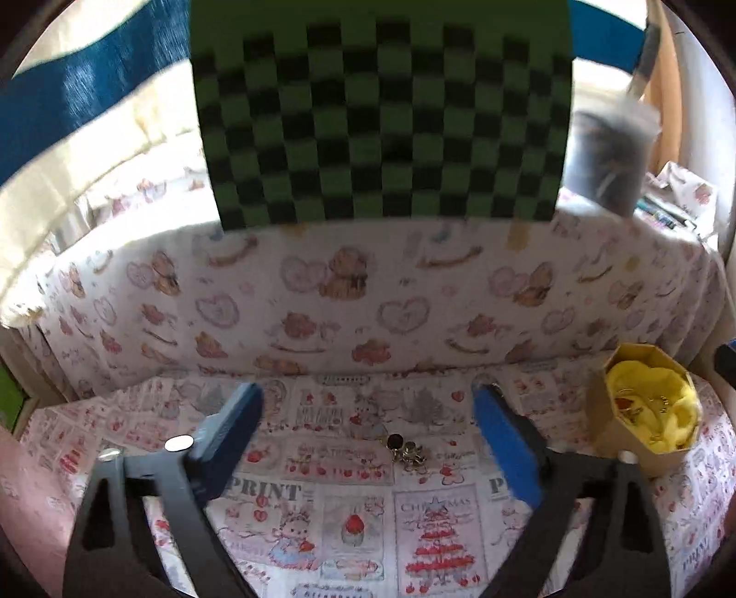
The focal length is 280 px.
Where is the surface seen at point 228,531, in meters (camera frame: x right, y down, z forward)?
(-0.086, 0.141, 0.119)

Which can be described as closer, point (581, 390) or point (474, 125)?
point (474, 125)

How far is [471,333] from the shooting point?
7.97 inches

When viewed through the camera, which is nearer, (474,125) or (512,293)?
(474,125)

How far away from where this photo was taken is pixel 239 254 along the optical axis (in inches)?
6.16

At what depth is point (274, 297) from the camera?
17.6 centimetres

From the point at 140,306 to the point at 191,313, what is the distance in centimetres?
5.5

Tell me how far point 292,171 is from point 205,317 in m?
0.134

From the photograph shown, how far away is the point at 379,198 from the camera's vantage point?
11.8 cm

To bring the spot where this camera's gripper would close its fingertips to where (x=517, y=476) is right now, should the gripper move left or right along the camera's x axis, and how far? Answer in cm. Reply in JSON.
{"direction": "right", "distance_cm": 4.7}

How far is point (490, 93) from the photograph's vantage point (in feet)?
0.275

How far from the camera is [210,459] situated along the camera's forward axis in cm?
6.1

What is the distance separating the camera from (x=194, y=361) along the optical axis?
0.710 feet

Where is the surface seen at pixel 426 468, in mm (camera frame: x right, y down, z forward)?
(39, 106, 161)

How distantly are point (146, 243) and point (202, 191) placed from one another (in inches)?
3.22

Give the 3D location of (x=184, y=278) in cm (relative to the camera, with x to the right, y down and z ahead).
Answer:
(-12.5, -2.0, 16.5)

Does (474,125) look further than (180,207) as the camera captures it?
No

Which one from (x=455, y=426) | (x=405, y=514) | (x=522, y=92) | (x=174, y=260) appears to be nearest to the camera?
(x=522, y=92)

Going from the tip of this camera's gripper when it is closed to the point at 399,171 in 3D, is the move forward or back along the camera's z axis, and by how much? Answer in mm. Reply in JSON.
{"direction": "back", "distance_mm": 21}

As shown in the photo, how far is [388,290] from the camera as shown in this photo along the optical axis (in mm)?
176

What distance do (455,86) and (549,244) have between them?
0.392ft

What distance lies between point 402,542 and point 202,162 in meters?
0.341

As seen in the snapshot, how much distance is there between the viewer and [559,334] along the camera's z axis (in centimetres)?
20.5

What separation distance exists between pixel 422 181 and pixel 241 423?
0.118 meters

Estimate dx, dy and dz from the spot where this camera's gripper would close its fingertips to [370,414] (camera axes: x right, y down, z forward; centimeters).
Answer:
(0.4, 4.3, 6.6)

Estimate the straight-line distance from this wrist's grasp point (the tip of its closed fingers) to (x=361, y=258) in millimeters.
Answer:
70

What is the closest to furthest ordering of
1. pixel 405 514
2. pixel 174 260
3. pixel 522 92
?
pixel 522 92 < pixel 405 514 < pixel 174 260
